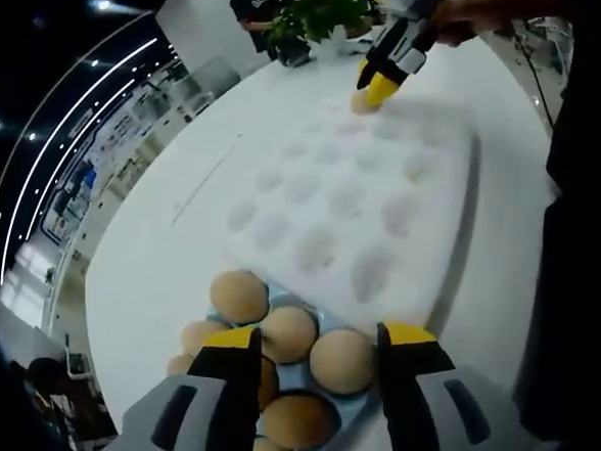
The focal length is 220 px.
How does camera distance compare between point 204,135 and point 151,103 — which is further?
point 151,103

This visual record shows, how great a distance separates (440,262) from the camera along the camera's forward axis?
0.12 metres

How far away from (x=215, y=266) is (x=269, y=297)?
119 mm

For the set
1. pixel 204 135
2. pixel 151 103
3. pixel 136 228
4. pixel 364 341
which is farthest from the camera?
pixel 151 103

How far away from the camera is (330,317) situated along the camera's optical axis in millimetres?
132

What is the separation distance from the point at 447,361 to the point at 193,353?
17.3 centimetres

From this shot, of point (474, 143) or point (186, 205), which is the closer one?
point (474, 143)

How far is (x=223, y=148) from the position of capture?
1.450ft

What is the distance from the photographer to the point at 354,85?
39.1cm

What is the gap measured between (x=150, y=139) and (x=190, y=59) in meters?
1.69

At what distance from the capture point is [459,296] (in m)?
0.13

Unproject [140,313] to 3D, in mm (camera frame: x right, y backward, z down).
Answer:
(-271, -268, 145)

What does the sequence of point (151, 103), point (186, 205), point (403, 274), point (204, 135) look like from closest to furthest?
point (403, 274), point (186, 205), point (204, 135), point (151, 103)

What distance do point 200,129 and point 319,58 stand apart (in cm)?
51.1

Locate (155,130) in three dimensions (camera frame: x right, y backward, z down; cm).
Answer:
(-172.9, -196.2, -110.8)

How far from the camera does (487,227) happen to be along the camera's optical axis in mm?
141

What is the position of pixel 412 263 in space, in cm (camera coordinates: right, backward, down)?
(7.6, -13.2, 2.6)

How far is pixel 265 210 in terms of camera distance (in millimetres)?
221

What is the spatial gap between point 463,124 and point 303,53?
755 millimetres

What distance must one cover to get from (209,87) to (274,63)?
1.60 m

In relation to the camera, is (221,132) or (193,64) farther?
(193,64)

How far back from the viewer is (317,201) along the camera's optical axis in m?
0.20

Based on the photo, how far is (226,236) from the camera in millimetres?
220
